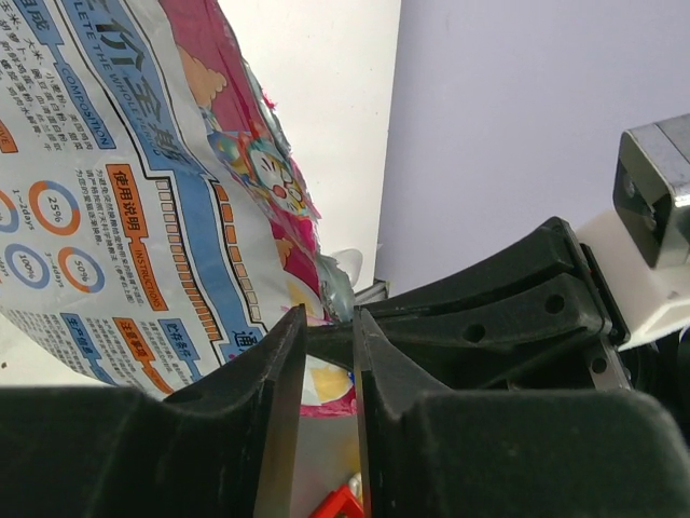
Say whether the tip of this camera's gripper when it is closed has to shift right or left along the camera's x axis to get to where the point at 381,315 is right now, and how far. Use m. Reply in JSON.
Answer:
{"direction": "right", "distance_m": 0.022}

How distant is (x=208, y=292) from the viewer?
7.90 inches

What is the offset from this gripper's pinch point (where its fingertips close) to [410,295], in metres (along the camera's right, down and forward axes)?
(0.035, -0.004, 0.047)

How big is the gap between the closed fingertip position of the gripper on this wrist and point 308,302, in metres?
0.050

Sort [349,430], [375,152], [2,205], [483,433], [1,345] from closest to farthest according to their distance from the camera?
[483,433], [2,205], [1,345], [375,152], [349,430]

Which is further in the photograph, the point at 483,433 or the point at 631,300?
the point at 631,300

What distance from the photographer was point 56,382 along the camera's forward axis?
1.214 feet

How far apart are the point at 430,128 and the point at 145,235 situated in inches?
26.28

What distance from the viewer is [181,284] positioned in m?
0.199

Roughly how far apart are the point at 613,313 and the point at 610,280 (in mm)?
16

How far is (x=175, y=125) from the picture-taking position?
15.1cm

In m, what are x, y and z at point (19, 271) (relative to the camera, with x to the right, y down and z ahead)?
(-0.166, 0.004, 0.211)

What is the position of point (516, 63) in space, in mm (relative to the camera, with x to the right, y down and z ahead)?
(270, -320, 667)

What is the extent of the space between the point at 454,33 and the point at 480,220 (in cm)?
32.0

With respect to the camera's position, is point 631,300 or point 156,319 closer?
point 631,300

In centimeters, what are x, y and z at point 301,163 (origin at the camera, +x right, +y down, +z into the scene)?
(-6.4, -13.9, 58.3)

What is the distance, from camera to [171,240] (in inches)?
7.35

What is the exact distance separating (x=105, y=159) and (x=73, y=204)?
3.0cm

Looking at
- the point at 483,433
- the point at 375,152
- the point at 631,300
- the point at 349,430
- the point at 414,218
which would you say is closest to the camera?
the point at 483,433

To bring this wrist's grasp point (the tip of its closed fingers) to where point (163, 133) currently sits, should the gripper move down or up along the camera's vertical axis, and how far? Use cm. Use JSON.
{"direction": "up", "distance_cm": 6.7}

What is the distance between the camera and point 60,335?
0.234m

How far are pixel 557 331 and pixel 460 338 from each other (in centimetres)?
3.7

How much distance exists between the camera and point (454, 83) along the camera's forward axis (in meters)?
0.725

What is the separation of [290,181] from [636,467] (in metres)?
0.133

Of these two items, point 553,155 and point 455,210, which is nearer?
point 553,155

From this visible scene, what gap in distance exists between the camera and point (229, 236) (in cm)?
18.6

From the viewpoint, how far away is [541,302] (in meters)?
0.166
